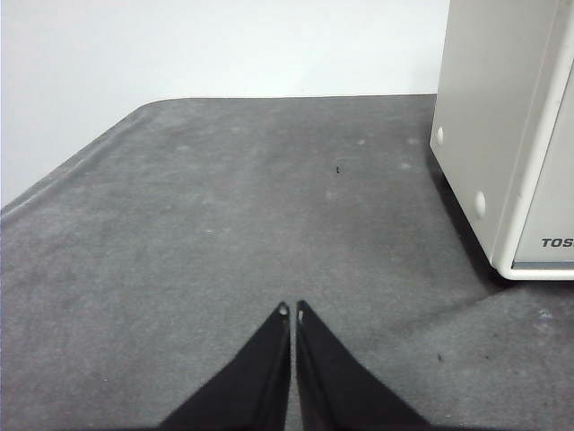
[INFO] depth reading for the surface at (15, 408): 23.1 cm
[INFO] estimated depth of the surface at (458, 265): 31.5 cm
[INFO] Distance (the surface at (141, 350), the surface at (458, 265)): 23.6 cm
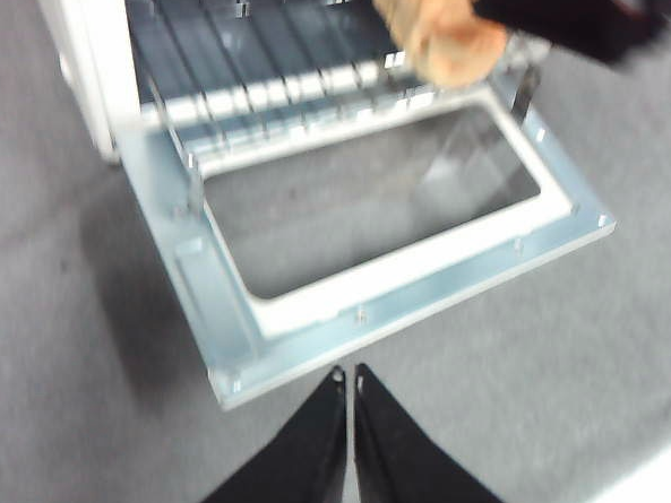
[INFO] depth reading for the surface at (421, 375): 32.2 cm
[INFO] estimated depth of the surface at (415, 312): 29.4 cm
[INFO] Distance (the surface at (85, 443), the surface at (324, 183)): 21.6 cm
